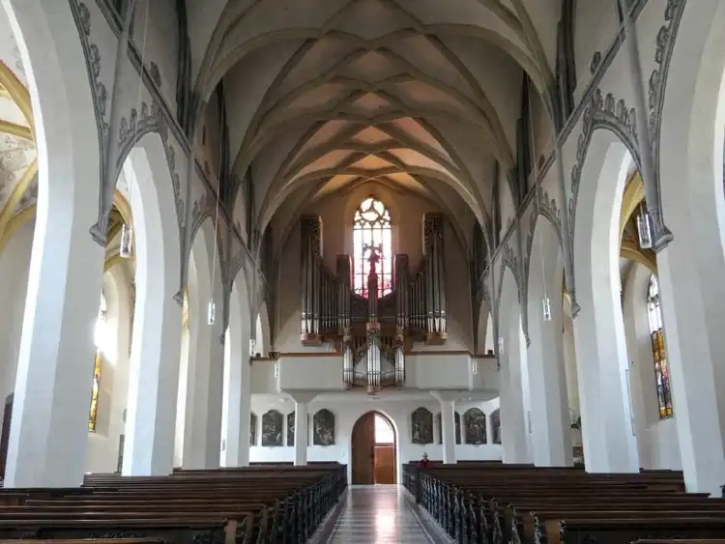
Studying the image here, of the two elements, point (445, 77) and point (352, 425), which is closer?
point (445, 77)

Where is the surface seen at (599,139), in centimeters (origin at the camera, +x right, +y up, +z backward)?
(387, 216, -1066)

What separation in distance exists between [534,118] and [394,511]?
9.28m

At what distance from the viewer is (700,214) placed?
8320 mm

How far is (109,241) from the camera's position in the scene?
18.5 meters

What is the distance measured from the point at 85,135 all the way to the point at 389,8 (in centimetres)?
853

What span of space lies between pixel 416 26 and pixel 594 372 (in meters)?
8.47

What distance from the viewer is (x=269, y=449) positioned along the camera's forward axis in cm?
2484

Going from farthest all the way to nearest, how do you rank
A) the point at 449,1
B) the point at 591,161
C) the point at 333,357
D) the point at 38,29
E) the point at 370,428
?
1. the point at 370,428
2. the point at 333,357
3. the point at 449,1
4. the point at 591,161
5. the point at 38,29

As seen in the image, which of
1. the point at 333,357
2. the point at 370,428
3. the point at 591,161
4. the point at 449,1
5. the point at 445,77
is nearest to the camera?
the point at 591,161

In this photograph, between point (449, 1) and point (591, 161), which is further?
point (449, 1)

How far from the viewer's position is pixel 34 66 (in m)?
7.90

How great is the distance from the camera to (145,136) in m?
10.8

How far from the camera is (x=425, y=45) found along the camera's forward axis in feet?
51.3

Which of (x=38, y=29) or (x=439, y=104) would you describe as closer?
(x=38, y=29)

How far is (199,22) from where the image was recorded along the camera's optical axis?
12.6 metres

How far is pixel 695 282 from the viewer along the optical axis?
7914 millimetres

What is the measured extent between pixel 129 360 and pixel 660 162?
17636 mm

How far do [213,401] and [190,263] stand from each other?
10.7ft

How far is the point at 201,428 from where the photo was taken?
1502cm

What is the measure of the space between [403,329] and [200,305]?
9687mm

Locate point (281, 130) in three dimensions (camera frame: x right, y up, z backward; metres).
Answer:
(-2.22, 3.89, -18.05)

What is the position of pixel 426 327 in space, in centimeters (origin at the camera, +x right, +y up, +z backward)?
(231, -198, -2355)
